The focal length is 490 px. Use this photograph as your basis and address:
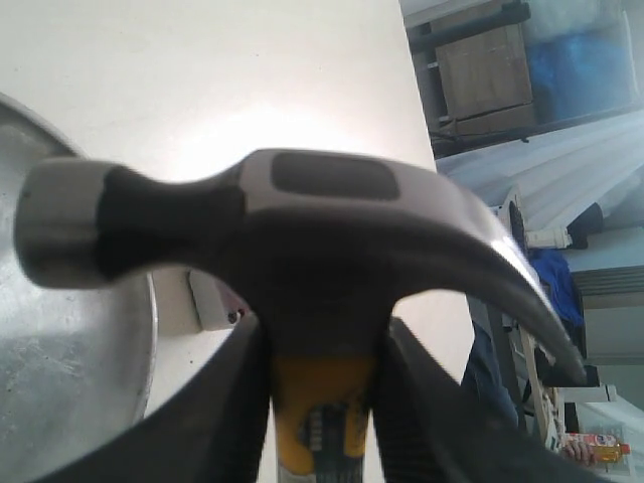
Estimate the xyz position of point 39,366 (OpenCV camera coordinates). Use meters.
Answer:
(-0.121, 0.064, 0.215)

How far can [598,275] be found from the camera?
267.4cm

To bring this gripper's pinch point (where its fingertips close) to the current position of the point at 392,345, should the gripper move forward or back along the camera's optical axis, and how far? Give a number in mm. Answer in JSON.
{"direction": "back", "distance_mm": 20}

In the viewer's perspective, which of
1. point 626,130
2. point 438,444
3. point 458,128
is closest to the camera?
point 438,444

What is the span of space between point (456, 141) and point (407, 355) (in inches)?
82.17

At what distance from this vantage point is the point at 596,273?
8.810 feet

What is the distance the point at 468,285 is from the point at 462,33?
6.529ft

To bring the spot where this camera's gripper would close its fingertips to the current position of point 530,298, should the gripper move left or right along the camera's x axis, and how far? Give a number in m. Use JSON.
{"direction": "right", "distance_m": 0.036}

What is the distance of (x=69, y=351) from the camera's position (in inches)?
8.98

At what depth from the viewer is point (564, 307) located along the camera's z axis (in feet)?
6.762

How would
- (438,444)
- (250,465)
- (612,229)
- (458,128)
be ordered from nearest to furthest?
(438,444)
(250,465)
(612,229)
(458,128)

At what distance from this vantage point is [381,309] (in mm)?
86

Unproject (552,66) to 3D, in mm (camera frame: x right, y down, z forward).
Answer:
(1415, -926, 3043)

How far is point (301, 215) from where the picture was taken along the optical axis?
76 millimetres

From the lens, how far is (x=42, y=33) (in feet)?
0.809

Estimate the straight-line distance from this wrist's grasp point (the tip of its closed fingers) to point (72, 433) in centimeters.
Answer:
16.3

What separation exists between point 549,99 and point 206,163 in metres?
3.218

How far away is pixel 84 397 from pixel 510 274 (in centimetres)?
21.4

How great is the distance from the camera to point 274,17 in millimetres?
455

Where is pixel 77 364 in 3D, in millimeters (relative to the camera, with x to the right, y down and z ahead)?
(-111, 67, 230)

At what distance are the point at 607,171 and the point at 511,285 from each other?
213.6 centimetres

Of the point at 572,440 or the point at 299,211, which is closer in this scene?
the point at 299,211

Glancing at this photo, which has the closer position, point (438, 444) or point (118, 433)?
point (438, 444)

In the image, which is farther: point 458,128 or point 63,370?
point 458,128

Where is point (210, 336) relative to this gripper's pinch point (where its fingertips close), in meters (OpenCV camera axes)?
(-0.071, 0.043, 0.196)

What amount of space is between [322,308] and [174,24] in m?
0.305

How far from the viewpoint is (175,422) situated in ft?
0.237
